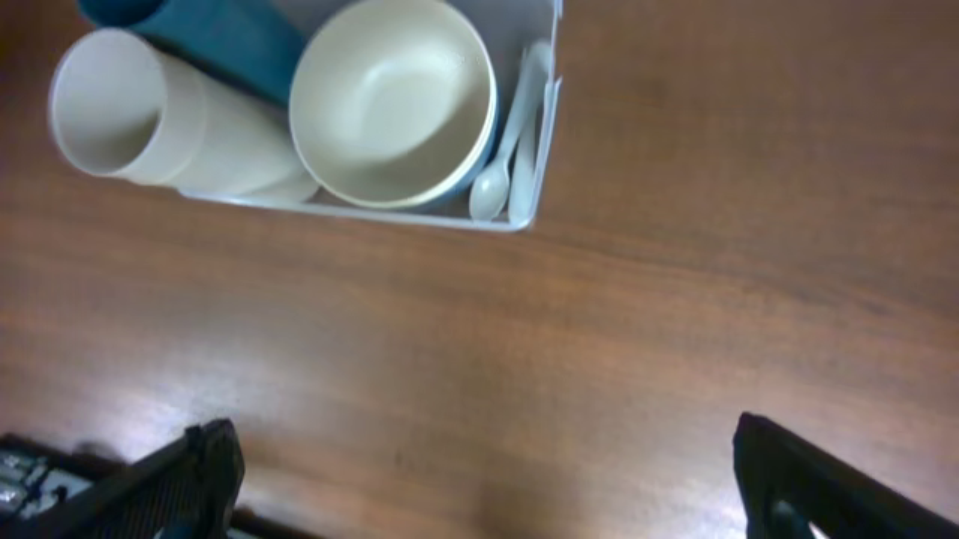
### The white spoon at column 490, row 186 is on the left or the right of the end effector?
Confirmed: right.

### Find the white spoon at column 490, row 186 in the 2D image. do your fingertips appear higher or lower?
In the 2D image, the fingertips appear lower than the white spoon at column 490, row 186.

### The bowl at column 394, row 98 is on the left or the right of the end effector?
Confirmed: left.

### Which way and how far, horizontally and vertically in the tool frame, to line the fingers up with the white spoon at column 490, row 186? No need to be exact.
It's 1 centimeter right and 4 centimeters down in the gripper's frame.

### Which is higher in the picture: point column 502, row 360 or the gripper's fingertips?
In the picture, point column 502, row 360 appears higher than the gripper's fingertips.

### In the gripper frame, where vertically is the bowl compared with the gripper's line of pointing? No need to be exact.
Around 3 centimeters up, I think.

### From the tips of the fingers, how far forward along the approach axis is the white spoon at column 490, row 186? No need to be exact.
Around 35 centimeters forward.

